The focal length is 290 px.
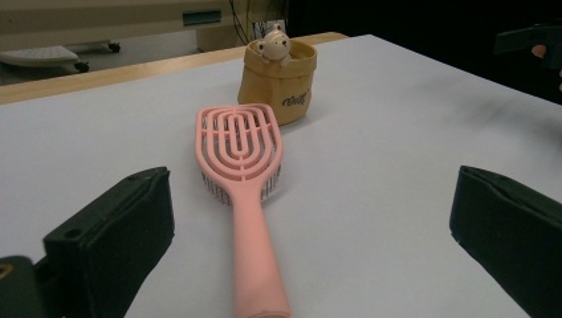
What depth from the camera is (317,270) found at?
19.7 centimetres

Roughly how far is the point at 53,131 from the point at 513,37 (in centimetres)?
53.9

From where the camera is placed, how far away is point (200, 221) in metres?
0.218

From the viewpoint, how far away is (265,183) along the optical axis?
0.226m

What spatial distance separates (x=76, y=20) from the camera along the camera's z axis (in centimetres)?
116.9

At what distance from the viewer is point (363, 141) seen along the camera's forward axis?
1.080 ft

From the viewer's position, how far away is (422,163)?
307mm

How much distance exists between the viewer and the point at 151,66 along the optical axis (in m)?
0.452

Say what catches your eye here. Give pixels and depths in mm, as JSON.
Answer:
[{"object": "pink brush", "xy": [240, 172], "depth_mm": 225}]

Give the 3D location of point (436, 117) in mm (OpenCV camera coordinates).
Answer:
(213, -58, 393)

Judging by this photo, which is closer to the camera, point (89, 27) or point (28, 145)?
point (28, 145)

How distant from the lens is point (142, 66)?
45.2cm

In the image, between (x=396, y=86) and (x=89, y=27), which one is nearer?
(x=396, y=86)

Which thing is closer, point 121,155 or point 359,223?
point 359,223

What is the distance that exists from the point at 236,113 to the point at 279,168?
0.245 feet

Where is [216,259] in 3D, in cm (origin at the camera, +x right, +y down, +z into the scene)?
(-4.4, 6.8, 19.6)

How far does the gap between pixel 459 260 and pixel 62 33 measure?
1514 millimetres

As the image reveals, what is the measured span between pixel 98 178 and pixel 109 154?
3.1 centimetres
